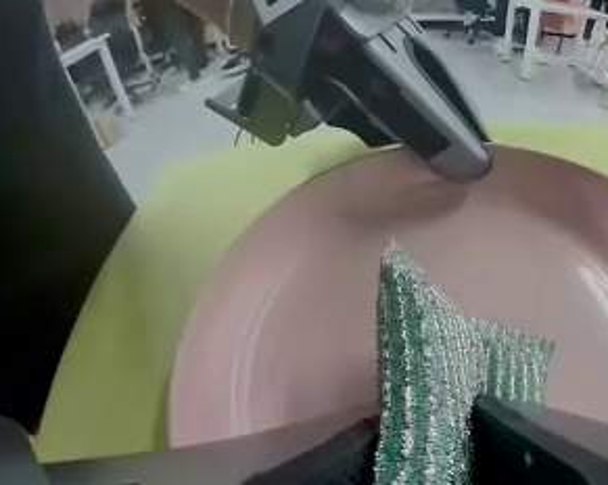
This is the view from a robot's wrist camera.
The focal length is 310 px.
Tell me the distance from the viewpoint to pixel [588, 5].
About 149.0 cm.
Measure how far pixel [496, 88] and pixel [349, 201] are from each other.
About 244.3 cm, straight-line.
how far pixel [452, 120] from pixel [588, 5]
Straight line: 311.5 cm.
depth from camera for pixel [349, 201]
About 18.6 cm from the camera.
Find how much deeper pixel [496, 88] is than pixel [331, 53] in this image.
175.3 cm behind.
